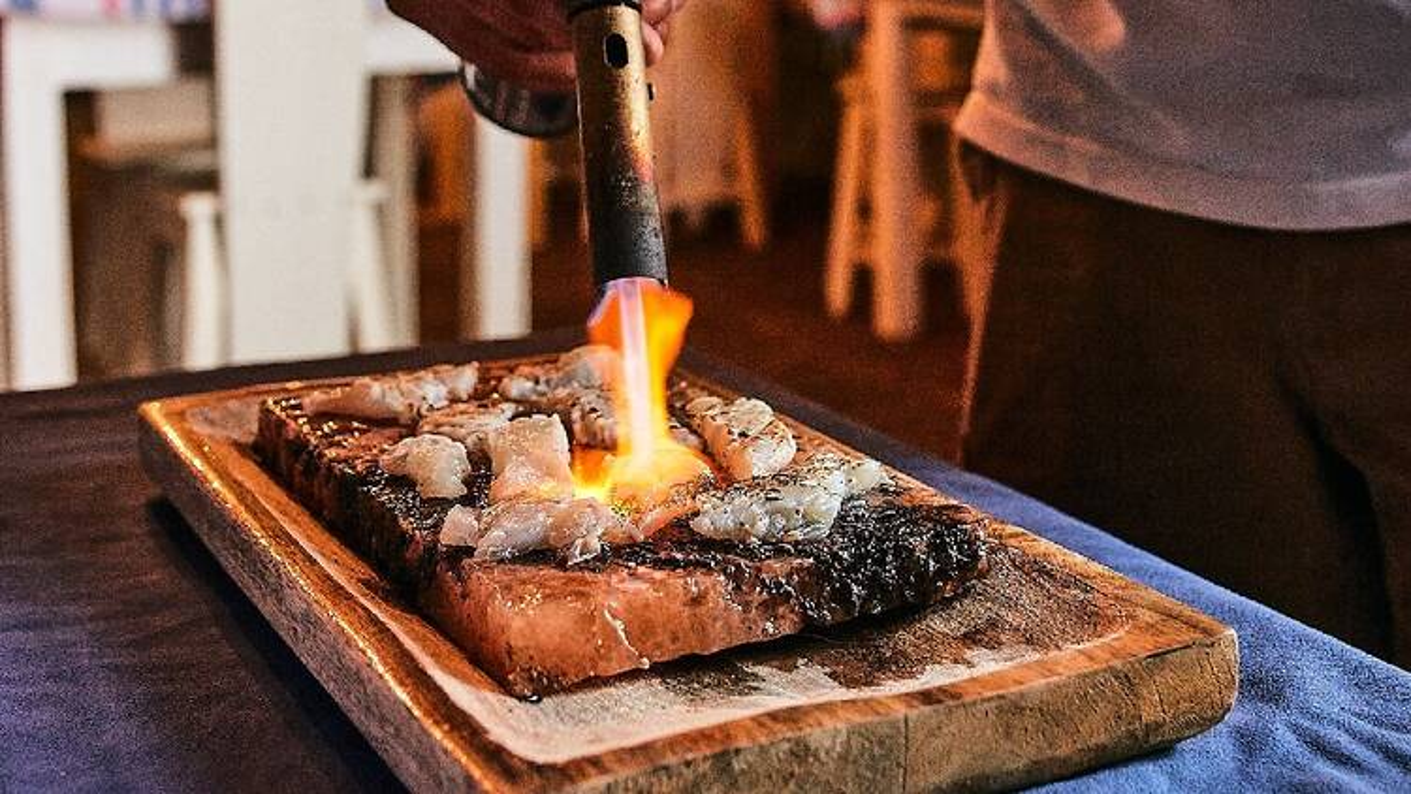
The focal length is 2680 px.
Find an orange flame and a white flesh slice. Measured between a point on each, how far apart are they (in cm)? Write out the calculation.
Orange flame: pixel (640, 396), depth ≈ 95.0 cm
White flesh slice: pixel (785, 501), depth ≈ 88.5 cm
Gap in the image plane ≈ 6.0 cm
Depth gap = 95.0 - 88.5 = 6.5 cm
Total distance = sqrt(gap in the image plane^2 + depth gap^2) = sqrt(6.0^2 + 6.5^2) = 8.8 cm
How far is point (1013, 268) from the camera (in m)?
1.28
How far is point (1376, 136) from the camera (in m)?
1.12
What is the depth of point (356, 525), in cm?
93.1
